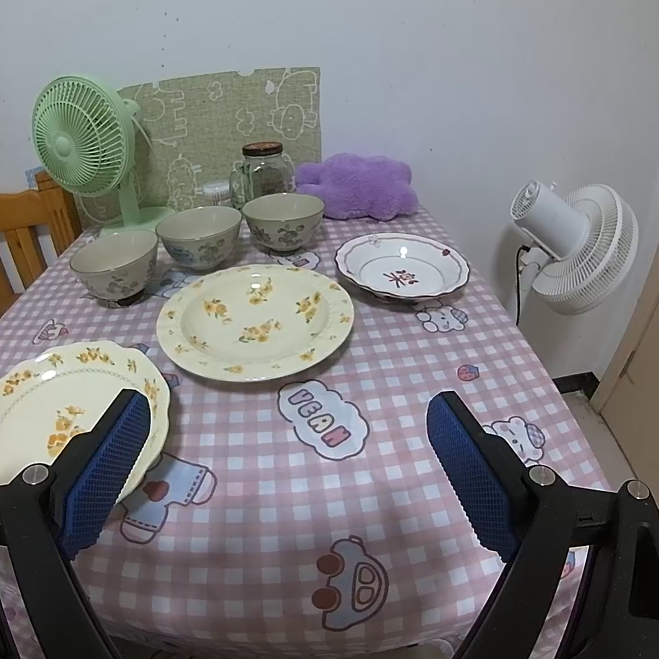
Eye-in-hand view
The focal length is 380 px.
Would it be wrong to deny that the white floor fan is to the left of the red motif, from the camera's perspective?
no

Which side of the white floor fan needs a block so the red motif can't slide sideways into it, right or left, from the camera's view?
left

